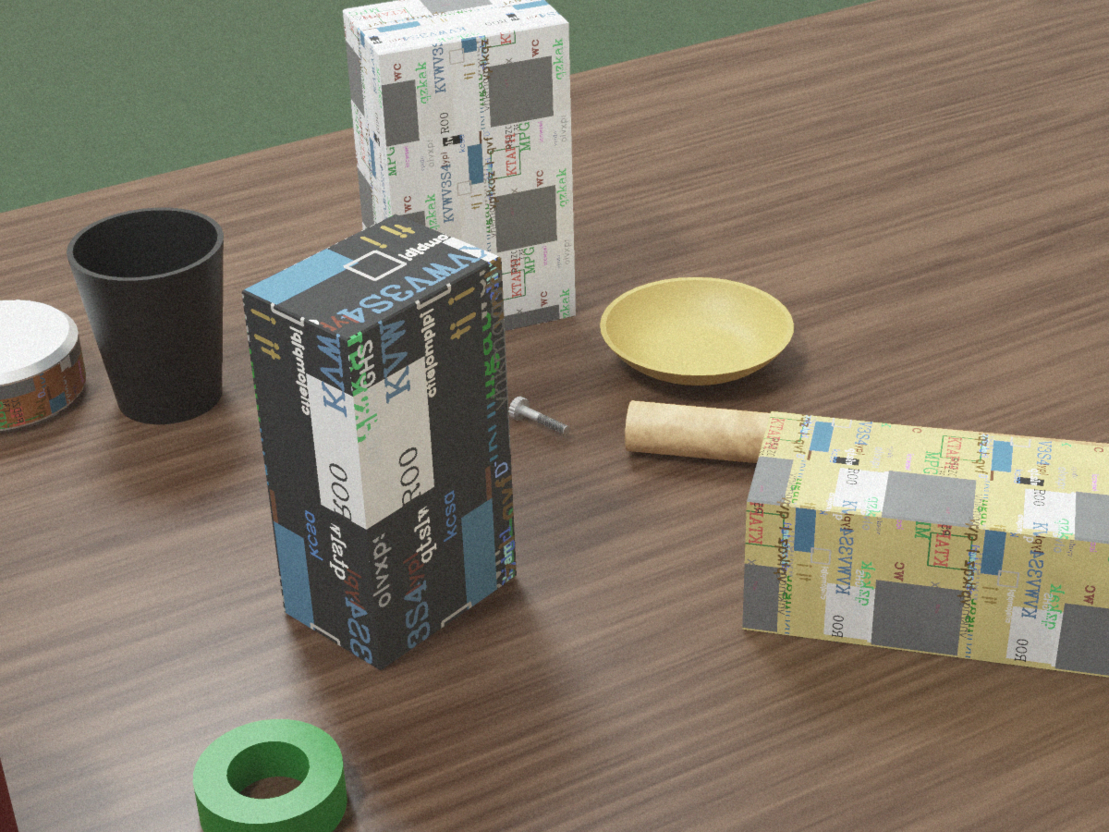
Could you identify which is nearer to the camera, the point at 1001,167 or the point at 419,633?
the point at 419,633

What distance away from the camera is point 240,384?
1.017 m

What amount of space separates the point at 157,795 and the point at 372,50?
1.278 feet

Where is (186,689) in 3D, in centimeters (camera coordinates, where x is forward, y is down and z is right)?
(81.3, 11.6, -15.6)

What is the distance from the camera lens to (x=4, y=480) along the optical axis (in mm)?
948

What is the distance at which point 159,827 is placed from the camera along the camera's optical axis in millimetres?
746

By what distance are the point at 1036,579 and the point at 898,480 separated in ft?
0.227

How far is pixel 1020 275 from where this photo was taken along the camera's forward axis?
109.3cm

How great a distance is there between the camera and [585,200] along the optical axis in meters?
1.186

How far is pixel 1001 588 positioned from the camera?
2.596 ft

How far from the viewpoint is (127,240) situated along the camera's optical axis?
3.254 ft

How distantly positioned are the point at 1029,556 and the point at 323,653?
0.986ft

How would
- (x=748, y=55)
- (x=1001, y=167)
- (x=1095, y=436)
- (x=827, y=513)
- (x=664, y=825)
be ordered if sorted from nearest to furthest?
1. (x=664, y=825)
2. (x=827, y=513)
3. (x=1095, y=436)
4. (x=1001, y=167)
5. (x=748, y=55)

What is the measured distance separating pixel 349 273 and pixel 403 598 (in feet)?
0.465

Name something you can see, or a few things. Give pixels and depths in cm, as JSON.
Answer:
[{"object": "box", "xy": [471, 135], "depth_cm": 98.5}, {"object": "bowl", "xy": [697, 329], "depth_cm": 104.4}]

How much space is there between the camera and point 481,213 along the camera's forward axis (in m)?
1.011

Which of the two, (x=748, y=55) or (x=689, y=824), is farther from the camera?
(x=748, y=55)

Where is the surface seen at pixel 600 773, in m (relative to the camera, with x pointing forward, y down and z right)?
(0.764, 0.142, 0.018)
